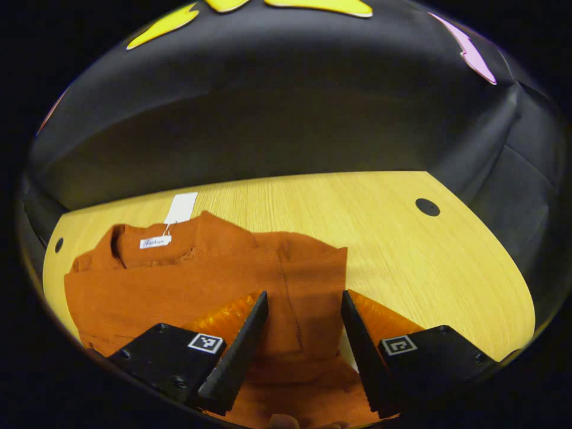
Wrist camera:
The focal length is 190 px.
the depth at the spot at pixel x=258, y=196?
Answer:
313 millimeters from the camera.
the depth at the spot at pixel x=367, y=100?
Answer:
218 millimeters from the camera.
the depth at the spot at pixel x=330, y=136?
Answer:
273 millimeters from the camera.
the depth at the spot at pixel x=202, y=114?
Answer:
208 millimeters from the camera.
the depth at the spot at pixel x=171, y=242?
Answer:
228 millimeters from the camera.
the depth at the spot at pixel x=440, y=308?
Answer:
142 millimeters from the camera.
